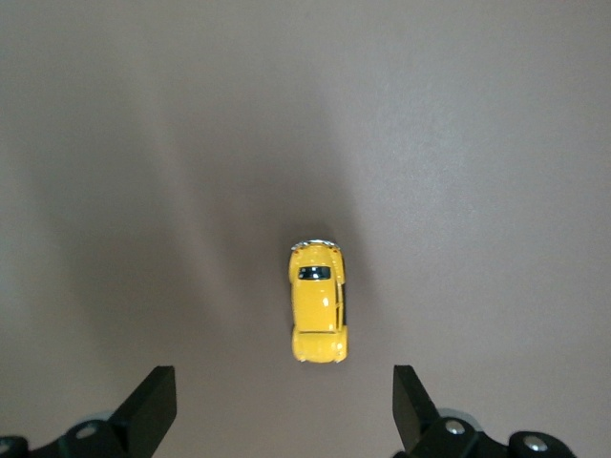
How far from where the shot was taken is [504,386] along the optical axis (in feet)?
1.062

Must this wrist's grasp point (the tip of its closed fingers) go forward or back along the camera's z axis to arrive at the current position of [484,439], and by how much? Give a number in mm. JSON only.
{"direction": "back", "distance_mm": 61}

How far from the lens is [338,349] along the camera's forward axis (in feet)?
1.022

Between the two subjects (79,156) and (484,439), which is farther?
(79,156)

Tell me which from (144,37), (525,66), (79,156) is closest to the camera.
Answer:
(525,66)

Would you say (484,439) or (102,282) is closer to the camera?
(484,439)

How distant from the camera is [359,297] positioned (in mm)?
328

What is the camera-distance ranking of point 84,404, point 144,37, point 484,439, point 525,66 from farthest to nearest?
point 84,404 → point 144,37 → point 525,66 → point 484,439

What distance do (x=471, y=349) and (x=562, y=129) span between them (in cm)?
19.5

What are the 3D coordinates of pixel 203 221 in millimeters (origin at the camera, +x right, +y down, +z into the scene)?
(-94, -10, 333)

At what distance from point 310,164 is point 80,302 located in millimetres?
264

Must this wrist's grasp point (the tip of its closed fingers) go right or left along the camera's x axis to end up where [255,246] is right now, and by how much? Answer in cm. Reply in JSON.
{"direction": "left", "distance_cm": 3.7}

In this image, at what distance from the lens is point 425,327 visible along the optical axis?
32.5 centimetres

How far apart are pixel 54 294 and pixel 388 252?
32.6 centimetres

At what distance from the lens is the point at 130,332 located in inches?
14.18

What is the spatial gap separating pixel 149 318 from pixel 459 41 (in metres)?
0.363

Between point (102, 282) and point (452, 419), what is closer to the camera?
point (452, 419)

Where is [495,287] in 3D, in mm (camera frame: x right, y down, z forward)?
(159, 46, 311)

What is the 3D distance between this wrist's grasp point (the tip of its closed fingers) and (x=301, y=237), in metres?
0.172

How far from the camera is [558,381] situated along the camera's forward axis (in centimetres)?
31.7

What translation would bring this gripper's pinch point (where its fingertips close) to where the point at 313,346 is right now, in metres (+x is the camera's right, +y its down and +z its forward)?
(0.015, 0.032, 0.143)

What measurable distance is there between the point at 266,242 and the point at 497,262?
0.647 feet

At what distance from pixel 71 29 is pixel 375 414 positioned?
440 millimetres

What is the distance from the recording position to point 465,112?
0.293 meters

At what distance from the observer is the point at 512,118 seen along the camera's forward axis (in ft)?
0.949

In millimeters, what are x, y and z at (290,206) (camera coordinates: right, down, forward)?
(-15, -23, 322)

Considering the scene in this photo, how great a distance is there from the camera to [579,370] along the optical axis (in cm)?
31.4
